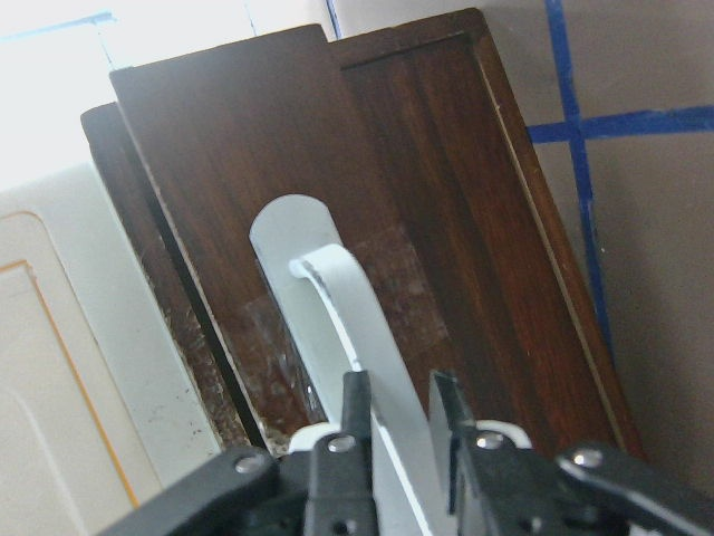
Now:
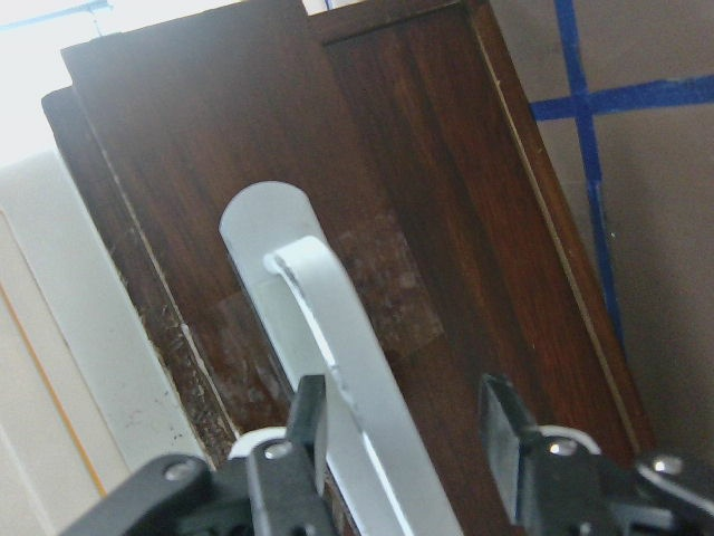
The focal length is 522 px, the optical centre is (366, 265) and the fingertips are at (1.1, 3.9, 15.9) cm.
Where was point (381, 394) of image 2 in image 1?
[398, 390]
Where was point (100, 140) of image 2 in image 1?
[143, 155]
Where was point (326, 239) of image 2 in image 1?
[345, 247]
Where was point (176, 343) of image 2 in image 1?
[199, 343]
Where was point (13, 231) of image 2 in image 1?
[51, 237]
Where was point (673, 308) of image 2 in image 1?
[657, 318]
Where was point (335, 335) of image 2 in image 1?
[357, 334]
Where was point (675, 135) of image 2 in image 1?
[659, 160]
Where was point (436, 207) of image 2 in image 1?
[440, 220]
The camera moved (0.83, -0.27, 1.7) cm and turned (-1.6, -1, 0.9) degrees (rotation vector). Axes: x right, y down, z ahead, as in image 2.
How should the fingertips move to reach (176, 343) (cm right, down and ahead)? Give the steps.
Match in image 1: (199, 343)
Lens distortion: small
Without the rotation = (199, 343) rotated by (1.6, 1, -0.9) degrees = (211, 330)
Shift in x = 211 - 176 = 35 px
Pixels from centre = 211 - 366 = -155 px
Depth = (focal length * move right - pixels from centre * move ahead) / shift = (522 * 0.83 - (-155) * 1.7) / 35 = (433.26 - (-263.5)) / 35 = 696.76 / 35 = 19.9 cm
Right of the camera = (x - centre x) * depth / focal length = (176 - 366) * 19.9 / 522 = -7.2 cm
Down from the camera = (y - centre y) * depth / focal length = (343 - 265) * 19.9 / 522 = 3.0 cm
Offset = (right, down, depth) - fingertips = (-7.2, 3.0, 19.9) - (1.1, 3.9, 15.9) = (-8.3, -0.9, 4.0) cm
Would closing now pinch that exact spot? no
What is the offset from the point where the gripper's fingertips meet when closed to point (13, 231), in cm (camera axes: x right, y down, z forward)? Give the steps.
Match in image 1: (51, 237)
Lens distortion: small
Without the rotation = (51, 237) rotated by (1.6, 1, -0.9) degrees = (62, 228)
Shift in x = 62 - 13 = 49 px
Pixels from centre = 62 - 366 = -304 px
Depth = (focal length * move right - pixels from centre * move ahead) / shift = (522 * 0.83 - (-304) * 1.7) / 49 = (433.26 - (-516.8)) / 49 = 950.06 / 49 = 19.4 cm
Right of the camera = (x - centre x) * depth / focal length = (13 - 366) * 19.4 / 522 = -13.1 cm
Down from the camera = (y - centre y) * depth / focal length = (231 - 265) * 19.4 / 522 = -1.3 cm
Offset = (right, down, depth) - fingertips = (-13.1, -1.3, 19.4) - (1.1, 3.9, 15.9) = (-14.2, -5.2, 3.5) cm
Would closing now pinch that exact spot? no
